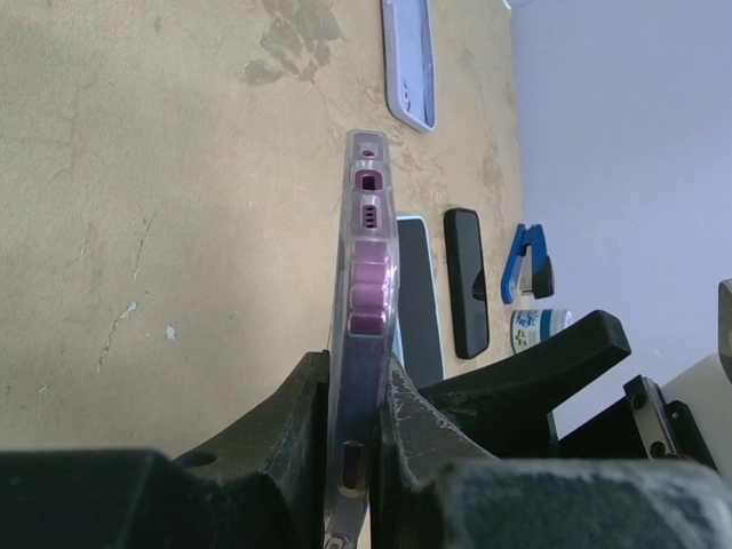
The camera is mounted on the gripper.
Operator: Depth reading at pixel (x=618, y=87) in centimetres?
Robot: Approximately 71.4 centimetres.
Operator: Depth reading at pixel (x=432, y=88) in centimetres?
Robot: Approximately 45.5 centimetres.
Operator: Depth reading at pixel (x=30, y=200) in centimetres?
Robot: Approximately 17.1 centimetres.
